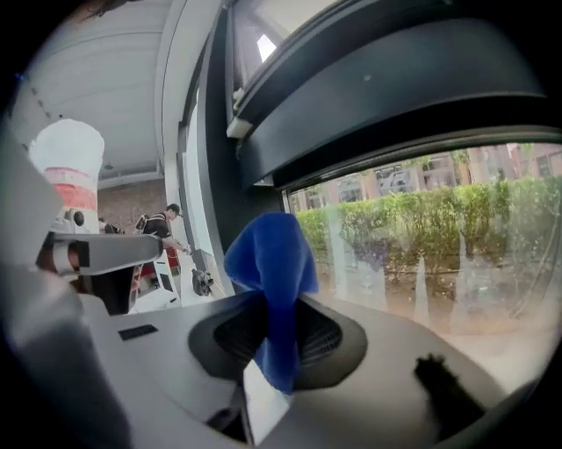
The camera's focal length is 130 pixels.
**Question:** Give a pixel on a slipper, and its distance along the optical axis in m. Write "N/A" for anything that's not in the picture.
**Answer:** N/A

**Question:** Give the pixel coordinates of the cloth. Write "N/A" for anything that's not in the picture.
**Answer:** (268, 263)

